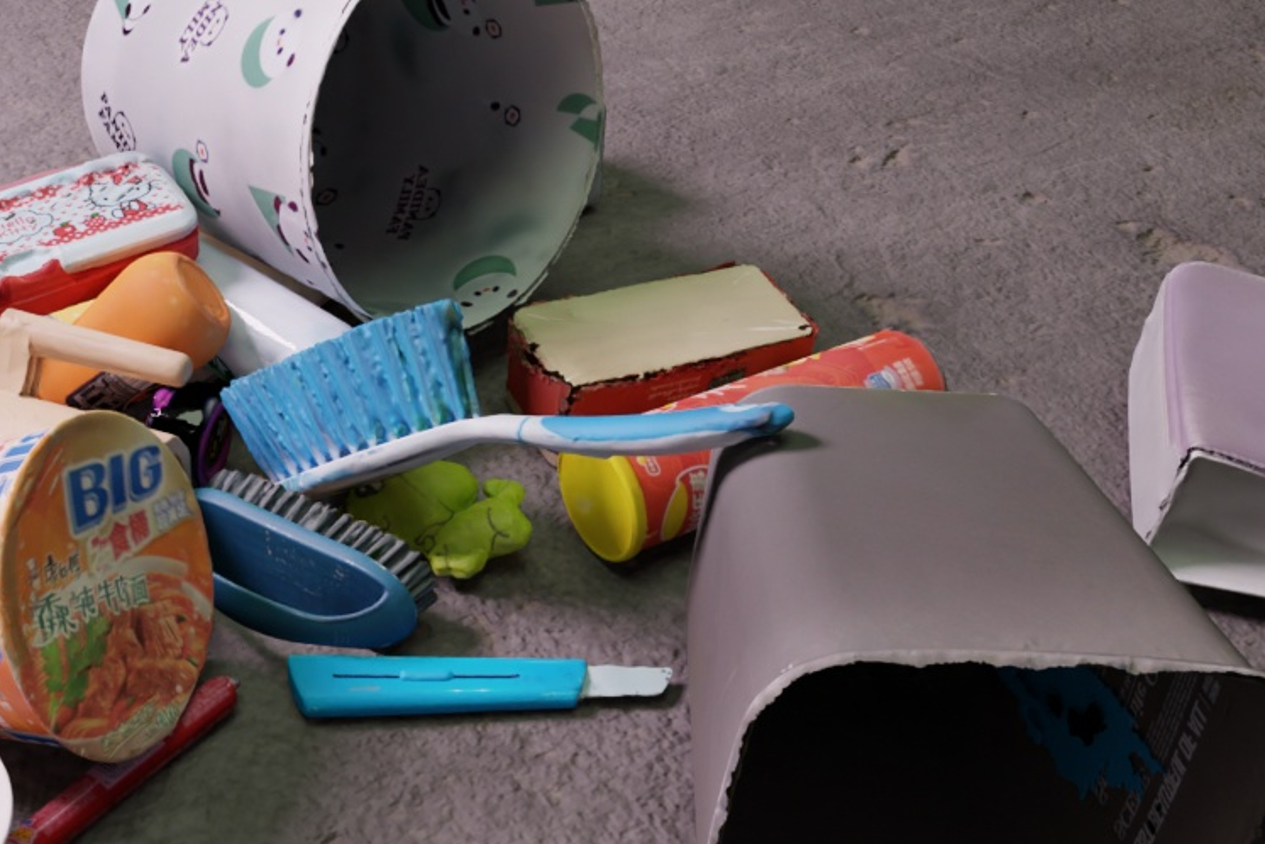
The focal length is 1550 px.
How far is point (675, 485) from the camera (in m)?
0.805
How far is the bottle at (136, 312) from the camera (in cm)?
85.4
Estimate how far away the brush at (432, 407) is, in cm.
73.5
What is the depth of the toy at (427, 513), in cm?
82.1
